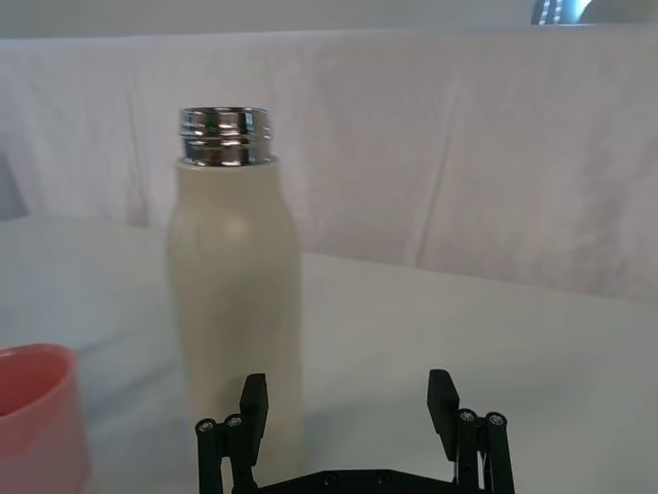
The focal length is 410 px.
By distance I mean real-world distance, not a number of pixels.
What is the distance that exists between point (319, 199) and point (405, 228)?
140 mm

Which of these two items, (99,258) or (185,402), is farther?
(99,258)

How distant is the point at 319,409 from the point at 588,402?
22.0 cm

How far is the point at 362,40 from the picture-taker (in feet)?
1.771

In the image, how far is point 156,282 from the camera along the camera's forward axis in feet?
1.699

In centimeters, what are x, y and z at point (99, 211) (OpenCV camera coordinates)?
(-46.9, -8.5, 81.0)

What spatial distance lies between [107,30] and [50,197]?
1.353 feet

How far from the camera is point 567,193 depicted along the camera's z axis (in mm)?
516

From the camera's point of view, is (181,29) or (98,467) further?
(181,29)

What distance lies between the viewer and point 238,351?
7.59 inches

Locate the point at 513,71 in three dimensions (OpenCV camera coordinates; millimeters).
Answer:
(221, -222, 489)

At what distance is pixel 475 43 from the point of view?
0.493m

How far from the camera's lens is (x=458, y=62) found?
0.506 m

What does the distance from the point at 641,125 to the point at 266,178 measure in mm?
497

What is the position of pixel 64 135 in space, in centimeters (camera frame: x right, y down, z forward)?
(-51.3, -22.6, 76.8)

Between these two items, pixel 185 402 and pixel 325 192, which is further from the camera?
pixel 325 192

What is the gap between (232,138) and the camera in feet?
0.565

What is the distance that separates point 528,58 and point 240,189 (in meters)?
0.460

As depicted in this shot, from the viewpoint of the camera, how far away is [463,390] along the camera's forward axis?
34.0cm

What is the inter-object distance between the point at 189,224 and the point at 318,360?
0.761ft

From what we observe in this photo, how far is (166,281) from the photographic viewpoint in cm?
52.2

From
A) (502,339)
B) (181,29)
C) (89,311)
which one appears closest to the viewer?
(502,339)

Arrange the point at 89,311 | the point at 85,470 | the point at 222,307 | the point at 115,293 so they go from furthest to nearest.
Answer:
1. the point at 115,293
2. the point at 89,311
3. the point at 85,470
4. the point at 222,307
